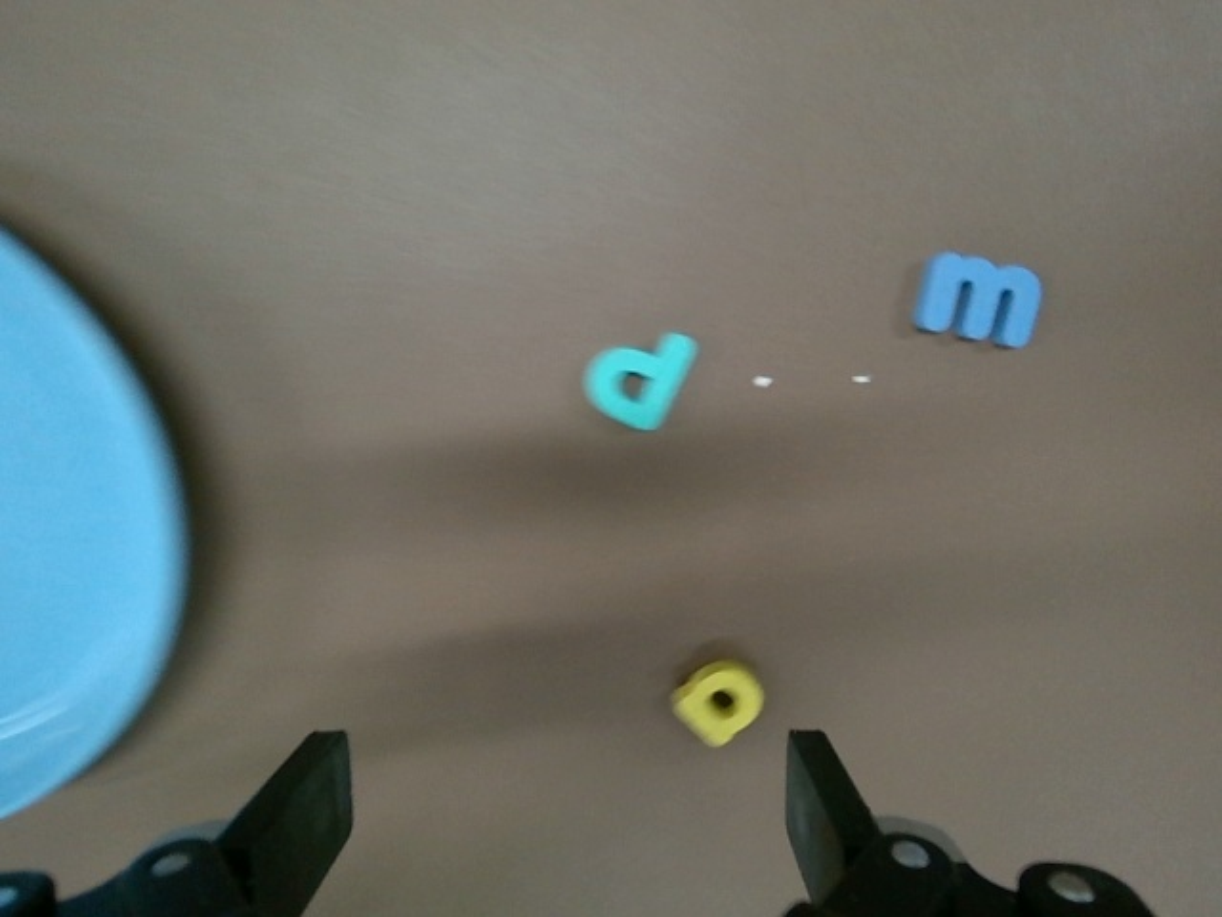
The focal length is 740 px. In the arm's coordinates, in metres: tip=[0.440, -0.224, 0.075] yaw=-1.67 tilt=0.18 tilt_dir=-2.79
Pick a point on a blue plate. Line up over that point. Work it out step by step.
Blue plate: pixel (90, 488)
Going straight down, the gripper lands at: (565, 597)
Error right in the image ≈ -0.135 m
Error up in the image ≈ 0.047 m
Image right, in the arm's axes = (cos(yaw), sin(yaw)) = (cos(-1.67), sin(-1.67)) = (-0.099, -0.995)
Image up, in the arm's axes = (-sin(yaw), cos(yaw)) = (0.995, -0.099)
Move = error right × image right + error up × image up = -0.135 × (-0.099, -0.995) + 0.047 × (0.995, -0.099) = (0.060, 0.130) m
New position = tip + move = (0.440, -0.224) + (0.060, 0.130) = (0.500, -0.094) m
Length of the move = √(0.060² + 0.130²) = 0.143 m
Lined up to begin with (within 0.02 m)? 0.143 ≥ 0.02, so no
